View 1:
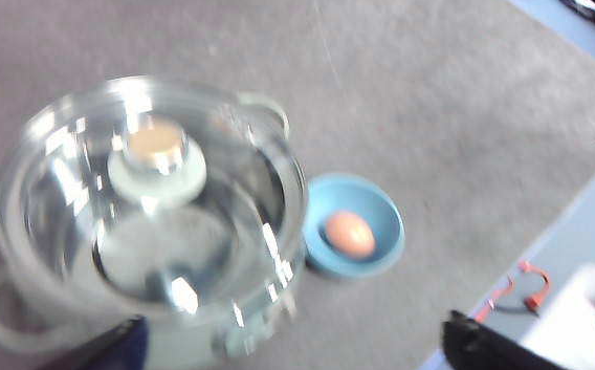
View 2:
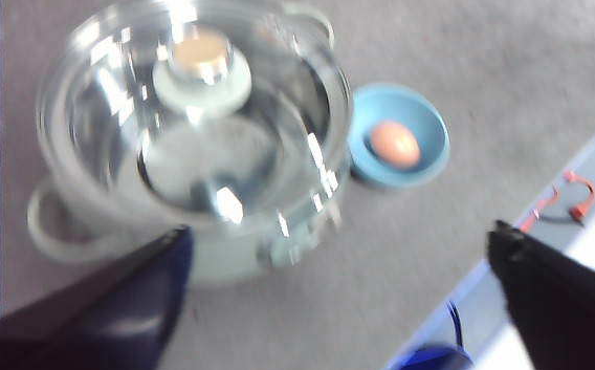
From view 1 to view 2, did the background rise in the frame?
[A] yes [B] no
A
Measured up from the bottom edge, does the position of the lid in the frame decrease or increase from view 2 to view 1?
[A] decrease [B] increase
A
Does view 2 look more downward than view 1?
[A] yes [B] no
A
